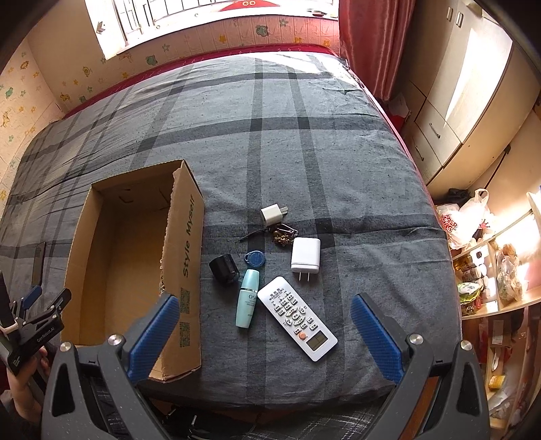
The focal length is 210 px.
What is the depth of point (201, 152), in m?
0.433
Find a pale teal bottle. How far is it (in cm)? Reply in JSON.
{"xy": [247, 298], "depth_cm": 28.5}
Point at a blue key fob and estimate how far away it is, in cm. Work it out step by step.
Location: (254, 259)
Endpoints: (244, 259), (265, 259)
Size in pixels = 265 - 244 = 21 px
Real size ≈ 3.3 cm
Distance from the camera = focal length · real size / size in pixels = 210 · 3.3 / 21 = 33.0 cm
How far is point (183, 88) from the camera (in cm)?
57.7
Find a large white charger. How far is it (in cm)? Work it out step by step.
Location: (305, 255)
Endpoints: (304, 272), (306, 237)
Size in pixels = √((306 - 304)² + (272 - 237)²) = 35 px
Real size ≈ 5.4 cm
Distance from the camera = focal length · real size / size in pixels = 210 · 5.4 / 35 = 32.4 cm
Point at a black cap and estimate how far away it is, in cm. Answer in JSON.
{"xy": [223, 269], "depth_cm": 29.3}
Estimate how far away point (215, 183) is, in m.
0.394
